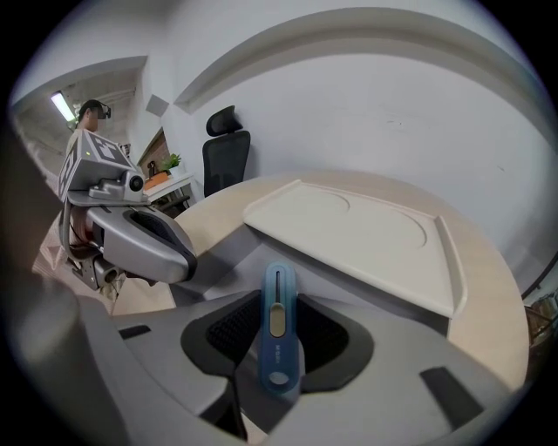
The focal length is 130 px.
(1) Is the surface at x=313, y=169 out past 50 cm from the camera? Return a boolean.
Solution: true
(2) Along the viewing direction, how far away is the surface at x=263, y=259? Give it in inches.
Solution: 7.5 in
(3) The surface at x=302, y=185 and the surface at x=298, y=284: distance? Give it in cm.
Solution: 16.9 cm
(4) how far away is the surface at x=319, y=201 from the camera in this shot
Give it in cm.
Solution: 18.7 cm
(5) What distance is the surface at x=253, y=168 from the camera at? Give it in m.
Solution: 0.913 m
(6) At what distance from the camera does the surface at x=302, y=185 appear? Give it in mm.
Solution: 237 mm
